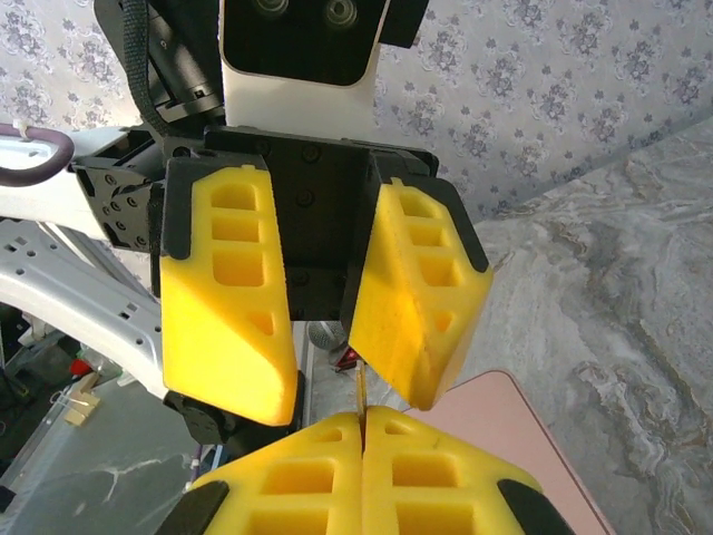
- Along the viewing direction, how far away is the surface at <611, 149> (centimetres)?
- 63.8 centimetres.
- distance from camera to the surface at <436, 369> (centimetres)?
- 8.9 centimetres.
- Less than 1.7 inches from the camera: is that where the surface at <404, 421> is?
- No.
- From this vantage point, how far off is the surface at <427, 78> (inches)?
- 22.8 inches.
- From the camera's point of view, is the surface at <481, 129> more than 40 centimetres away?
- Yes.
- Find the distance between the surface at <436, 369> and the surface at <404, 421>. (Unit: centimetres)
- 1.3 centimetres.
